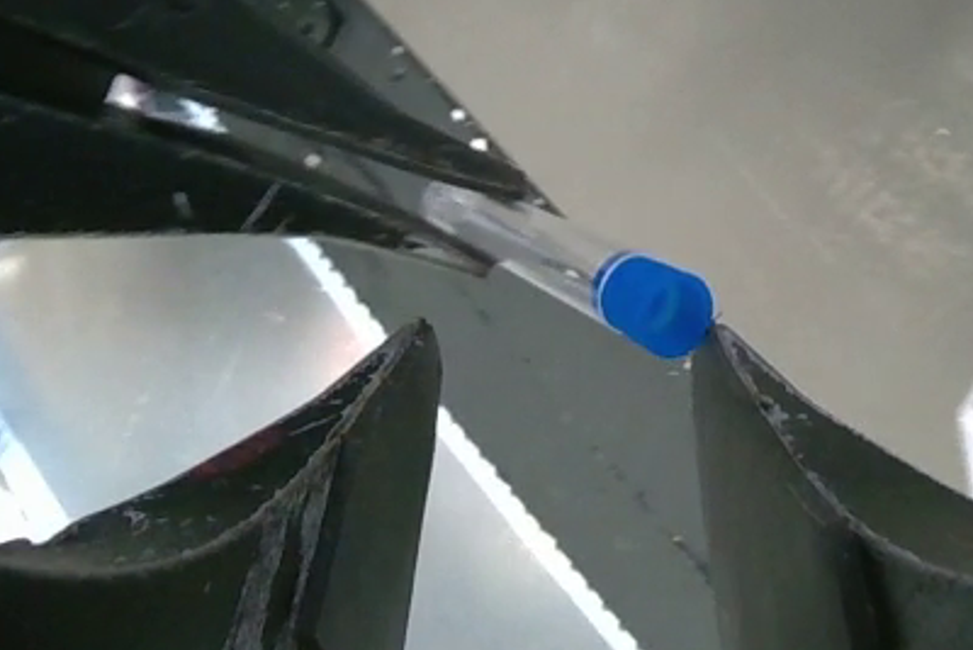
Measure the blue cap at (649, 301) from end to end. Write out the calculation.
Actual size ≈ 1.9 cm
Opposite edges: (596, 275), (707, 330)
Apparent size = √((707 - 596)² + (330 - 275)²) = 124 px
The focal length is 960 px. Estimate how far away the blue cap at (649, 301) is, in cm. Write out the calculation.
Depth = focal length · actual size / apparent size = 960 · 1.9 / 124 = 14.7 cm
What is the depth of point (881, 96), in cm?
32.5
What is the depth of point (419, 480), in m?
0.130
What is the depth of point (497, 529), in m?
0.450
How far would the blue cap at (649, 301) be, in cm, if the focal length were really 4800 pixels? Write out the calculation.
Depth = focal length · actual size / apparent size = 4800 · 1.9 / 124 = 73.5 cm
